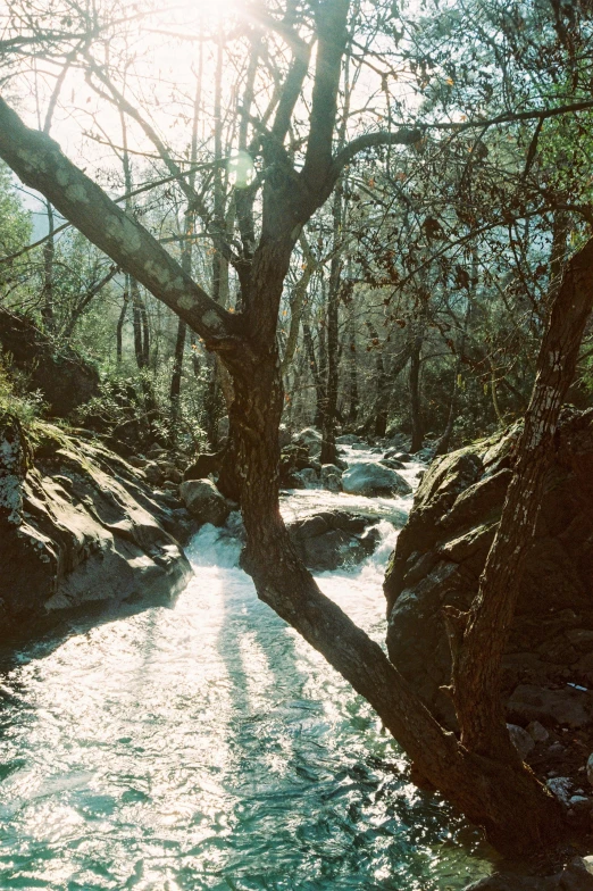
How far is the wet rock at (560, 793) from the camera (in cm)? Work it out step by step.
Edges: (564, 776), (564, 806)
True size ≈ 21.0 cm
Size in pixels = 806 - 776 = 30 px
Focal length ≈ 660 px
Distance from the camera = focal length · true size / size in pixels = 660 · 21.0 / 30 = 462.0 cm
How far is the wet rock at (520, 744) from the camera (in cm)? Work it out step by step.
Edges: (507, 723), (527, 757)
True size ≈ 30.4 cm
Size in pixels = √((527 - 507)² + (757 - 723)²) = 39 px
Distance from the camera = focal length · true size / size in pixels = 660 · 30.4 / 39 = 514.5 cm
